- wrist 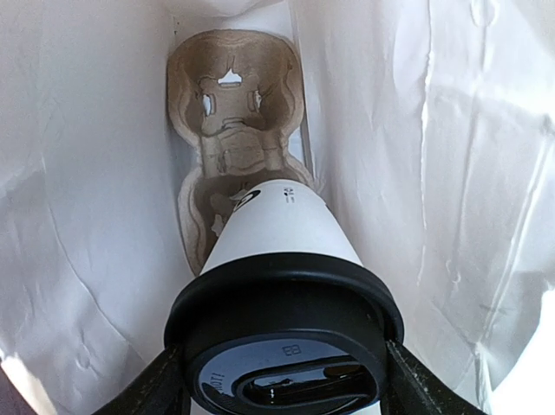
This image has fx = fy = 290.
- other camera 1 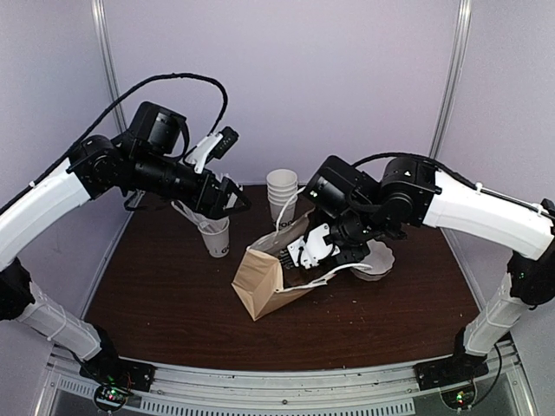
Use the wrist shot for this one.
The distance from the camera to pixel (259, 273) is 3.2 inches.
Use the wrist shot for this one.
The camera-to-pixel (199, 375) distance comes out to 3.1 inches.
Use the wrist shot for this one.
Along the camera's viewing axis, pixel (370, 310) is 3.4 inches out.
